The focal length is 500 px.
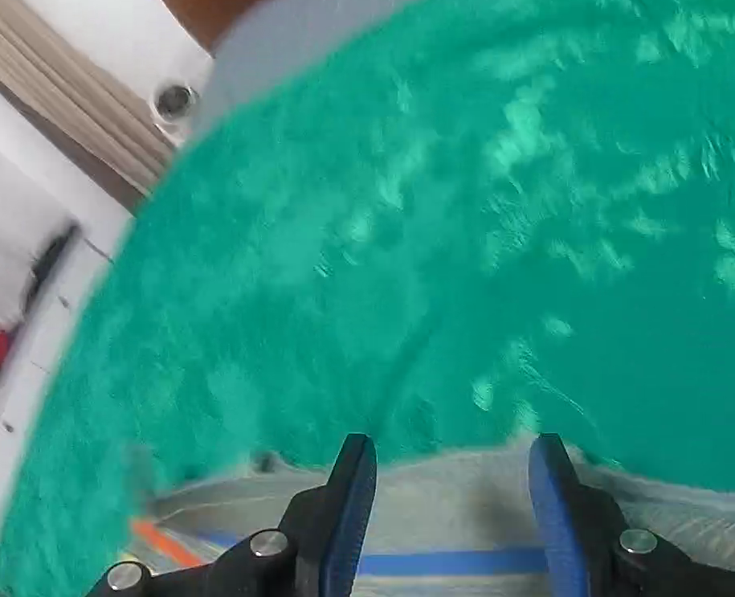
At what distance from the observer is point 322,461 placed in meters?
0.220

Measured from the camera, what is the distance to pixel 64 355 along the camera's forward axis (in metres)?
0.826

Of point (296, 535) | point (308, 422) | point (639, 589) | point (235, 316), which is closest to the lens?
point (639, 589)

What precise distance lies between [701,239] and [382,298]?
0.523 ft

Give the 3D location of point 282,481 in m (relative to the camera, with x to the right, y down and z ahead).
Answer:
(-0.043, 0.088, 0.228)

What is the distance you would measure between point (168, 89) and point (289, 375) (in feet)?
6.630

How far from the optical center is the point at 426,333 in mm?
221

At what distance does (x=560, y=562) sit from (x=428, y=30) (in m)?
0.554

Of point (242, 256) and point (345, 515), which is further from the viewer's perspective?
point (242, 256)

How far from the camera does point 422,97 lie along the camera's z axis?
1.271 ft

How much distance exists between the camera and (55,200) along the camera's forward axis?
1954mm

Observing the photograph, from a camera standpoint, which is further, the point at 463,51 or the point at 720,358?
the point at 463,51

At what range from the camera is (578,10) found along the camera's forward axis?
0.314m

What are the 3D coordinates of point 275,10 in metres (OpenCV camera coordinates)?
(-0.294, -0.830, 1.251)

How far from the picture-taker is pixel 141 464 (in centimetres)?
35.1

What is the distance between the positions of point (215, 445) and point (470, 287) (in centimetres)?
18.6

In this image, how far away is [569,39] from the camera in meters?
0.295

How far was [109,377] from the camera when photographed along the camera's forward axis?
532 millimetres

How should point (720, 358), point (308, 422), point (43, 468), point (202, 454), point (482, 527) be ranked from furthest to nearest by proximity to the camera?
point (43, 468) → point (202, 454) → point (308, 422) → point (482, 527) → point (720, 358)

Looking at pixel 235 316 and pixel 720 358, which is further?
pixel 235 316

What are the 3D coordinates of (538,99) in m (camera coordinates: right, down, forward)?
(0.101, -0.124, 0.274)

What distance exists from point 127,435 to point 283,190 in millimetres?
269

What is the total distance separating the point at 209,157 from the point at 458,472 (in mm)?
830
